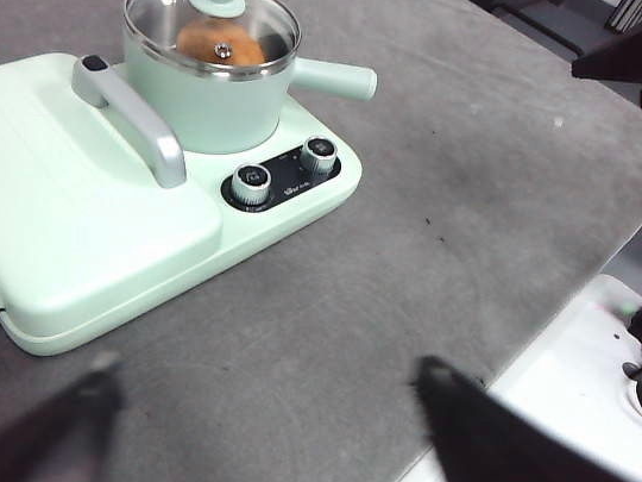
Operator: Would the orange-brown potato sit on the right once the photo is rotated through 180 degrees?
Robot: Yes.
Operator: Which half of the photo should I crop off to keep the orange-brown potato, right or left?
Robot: Right.
